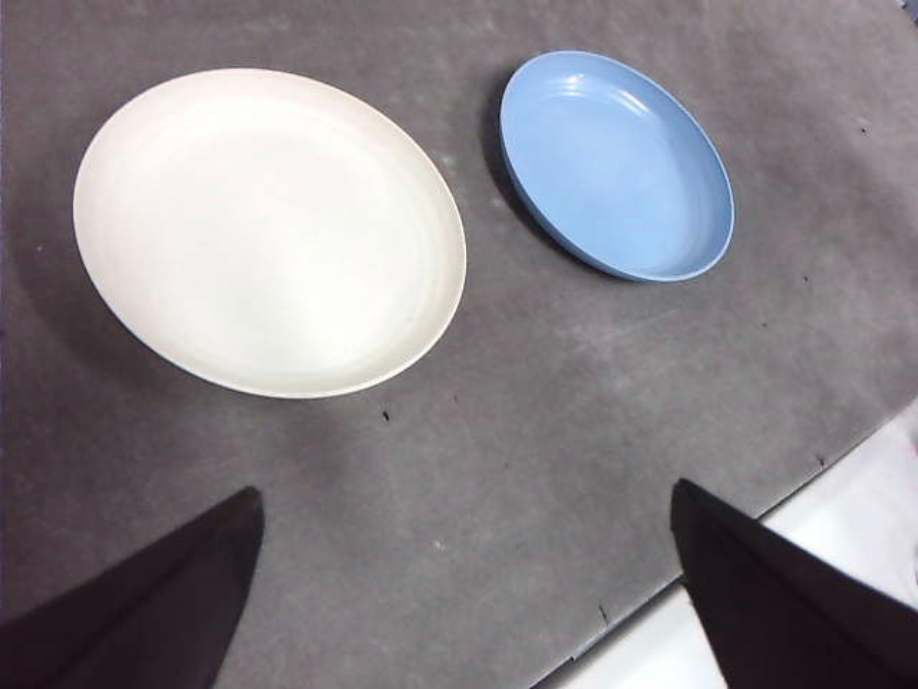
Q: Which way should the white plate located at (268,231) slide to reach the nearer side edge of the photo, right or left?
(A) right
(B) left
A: B
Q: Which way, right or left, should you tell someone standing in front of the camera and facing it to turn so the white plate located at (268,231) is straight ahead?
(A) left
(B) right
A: B
